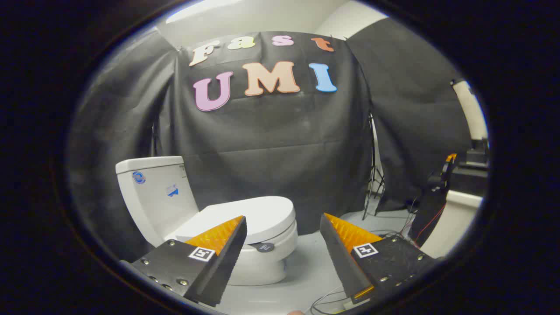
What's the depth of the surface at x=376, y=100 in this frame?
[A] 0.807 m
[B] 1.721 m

A

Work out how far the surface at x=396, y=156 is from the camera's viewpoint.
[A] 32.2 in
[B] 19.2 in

A

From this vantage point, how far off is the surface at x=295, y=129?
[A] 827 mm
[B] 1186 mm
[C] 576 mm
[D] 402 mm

A

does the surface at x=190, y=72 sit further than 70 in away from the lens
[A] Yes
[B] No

B

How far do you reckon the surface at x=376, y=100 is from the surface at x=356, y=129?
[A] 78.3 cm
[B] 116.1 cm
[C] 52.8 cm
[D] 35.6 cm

D

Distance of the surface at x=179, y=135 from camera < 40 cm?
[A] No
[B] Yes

A

